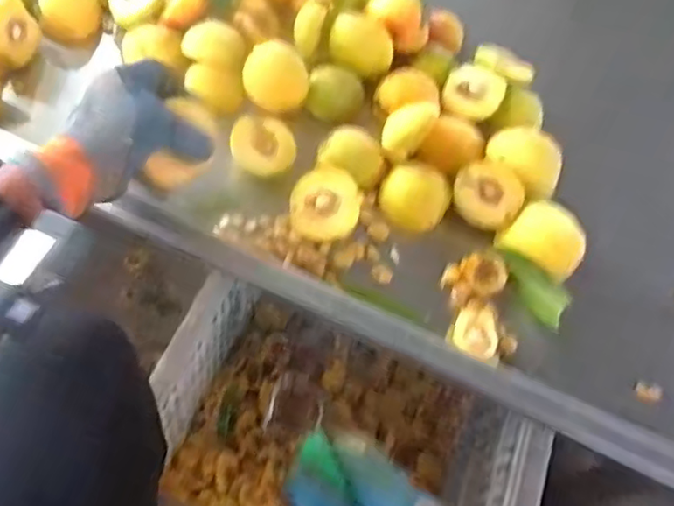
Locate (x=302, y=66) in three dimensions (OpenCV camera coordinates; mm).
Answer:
(-34, -173, 546)

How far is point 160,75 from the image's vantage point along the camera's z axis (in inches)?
16.33

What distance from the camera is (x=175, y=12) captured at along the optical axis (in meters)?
0.564

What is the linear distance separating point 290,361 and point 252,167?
408 mm

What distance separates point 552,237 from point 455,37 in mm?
237

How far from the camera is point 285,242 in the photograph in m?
0.496

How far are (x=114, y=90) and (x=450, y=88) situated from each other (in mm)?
338

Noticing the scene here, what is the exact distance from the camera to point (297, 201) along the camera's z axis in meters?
0.499

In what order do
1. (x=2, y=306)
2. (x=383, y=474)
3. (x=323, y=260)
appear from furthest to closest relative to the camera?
1. (x=323, y=260)
2. (x=383, y=474)
3. (x=2, y=306)

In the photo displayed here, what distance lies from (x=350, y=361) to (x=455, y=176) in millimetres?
402

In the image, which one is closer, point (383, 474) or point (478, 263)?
point (383, 474)

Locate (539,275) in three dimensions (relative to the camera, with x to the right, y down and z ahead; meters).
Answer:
(0.155, 0.015, 0.519)

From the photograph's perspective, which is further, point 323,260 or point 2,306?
point 323,260

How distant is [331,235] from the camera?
0.490 metres

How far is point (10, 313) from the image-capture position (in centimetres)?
29.2

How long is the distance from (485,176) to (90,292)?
59.6 cm

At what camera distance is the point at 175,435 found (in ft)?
2.240

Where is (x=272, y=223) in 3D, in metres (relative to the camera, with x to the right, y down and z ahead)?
(-0.058, -0.026, 0.509)

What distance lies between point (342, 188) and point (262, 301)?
427mm

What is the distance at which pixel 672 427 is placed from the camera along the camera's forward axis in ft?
1.629

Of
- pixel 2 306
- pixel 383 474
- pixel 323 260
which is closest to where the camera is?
pixel 2 306

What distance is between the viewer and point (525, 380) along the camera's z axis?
0.440 m
